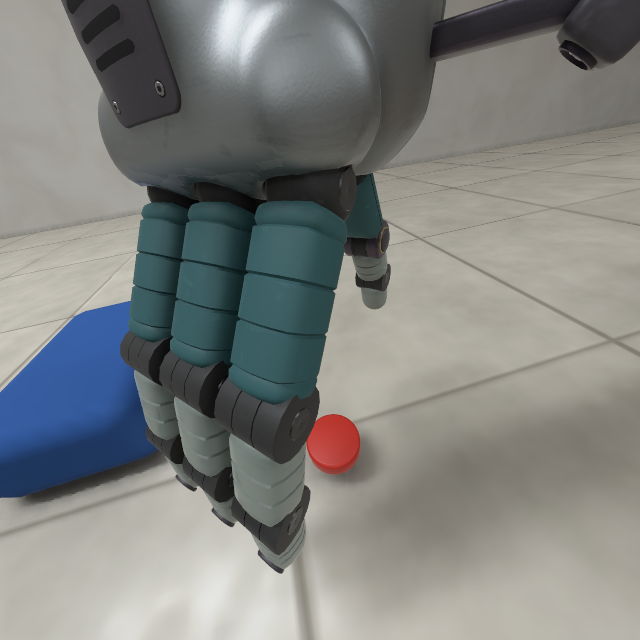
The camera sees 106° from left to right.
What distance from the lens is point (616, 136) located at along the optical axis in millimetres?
2207

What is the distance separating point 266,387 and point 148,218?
3.81 inches

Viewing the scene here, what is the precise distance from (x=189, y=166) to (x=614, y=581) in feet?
1.459

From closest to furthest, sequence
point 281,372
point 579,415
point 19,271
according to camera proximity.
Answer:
point 281,372 < point 579,415 < point 19,271

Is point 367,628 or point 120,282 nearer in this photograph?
point 367,628

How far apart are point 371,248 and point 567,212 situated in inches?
47.04

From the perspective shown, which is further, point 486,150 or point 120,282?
point 486,150

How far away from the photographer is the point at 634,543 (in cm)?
23.4

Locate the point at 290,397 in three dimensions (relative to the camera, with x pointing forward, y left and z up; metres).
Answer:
(0.077, 0.009, -0.025)

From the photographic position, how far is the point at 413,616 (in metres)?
0.216

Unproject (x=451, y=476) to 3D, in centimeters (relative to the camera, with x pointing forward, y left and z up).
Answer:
(29.5, -16.2, -19.3)

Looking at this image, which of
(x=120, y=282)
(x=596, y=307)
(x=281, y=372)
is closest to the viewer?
(x=281, y=372)

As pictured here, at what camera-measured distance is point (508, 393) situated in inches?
14.61

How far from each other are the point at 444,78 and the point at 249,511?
3.177m

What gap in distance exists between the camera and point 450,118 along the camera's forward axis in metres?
2.288

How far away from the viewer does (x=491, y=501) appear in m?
0.272

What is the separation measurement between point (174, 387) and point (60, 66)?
9.070 ft

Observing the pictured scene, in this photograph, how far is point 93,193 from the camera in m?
1.959

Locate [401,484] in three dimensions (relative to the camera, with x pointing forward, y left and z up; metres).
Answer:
(0.295, -0.101, -0.203)

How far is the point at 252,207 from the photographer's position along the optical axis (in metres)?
0.092

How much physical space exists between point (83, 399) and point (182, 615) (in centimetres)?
26.4

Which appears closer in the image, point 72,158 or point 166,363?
point 166,363

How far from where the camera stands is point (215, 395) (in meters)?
0.096
